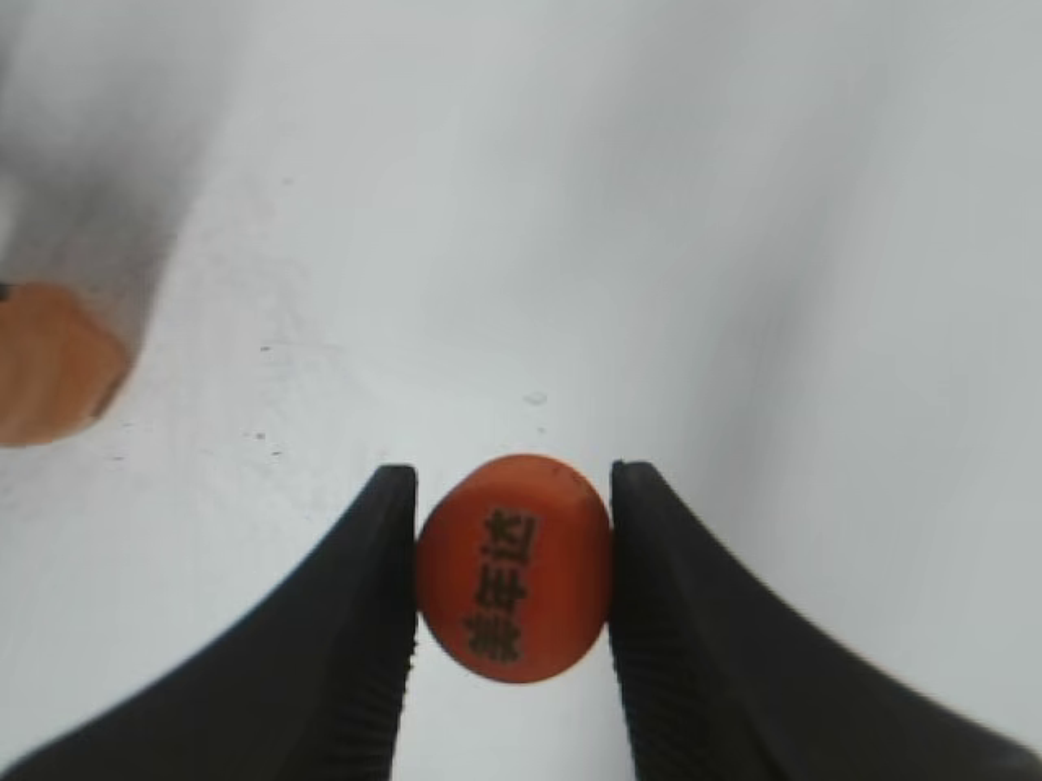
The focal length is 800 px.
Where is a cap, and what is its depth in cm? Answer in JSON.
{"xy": [513, 565], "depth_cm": 10.9}
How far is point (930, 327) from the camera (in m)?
0.32
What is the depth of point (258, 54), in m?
0.32
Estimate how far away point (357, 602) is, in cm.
8.2
